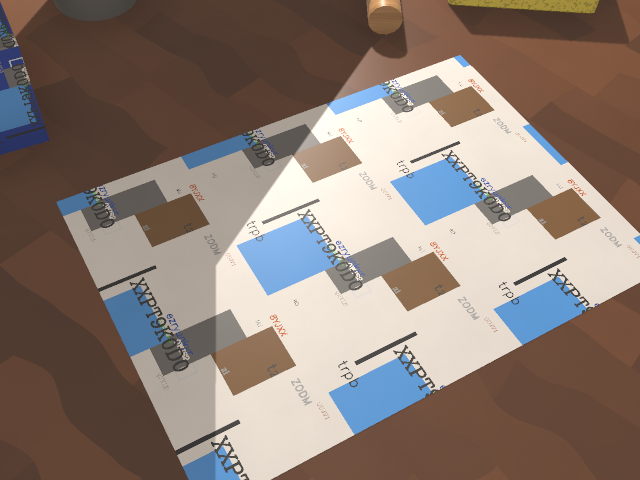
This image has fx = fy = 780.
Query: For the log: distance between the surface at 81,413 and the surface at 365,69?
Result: 12 inches.
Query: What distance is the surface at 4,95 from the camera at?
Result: 18 inches.
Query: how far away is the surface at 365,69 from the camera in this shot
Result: 22 inches.
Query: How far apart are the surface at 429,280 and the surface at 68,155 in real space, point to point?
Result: 9 inches.
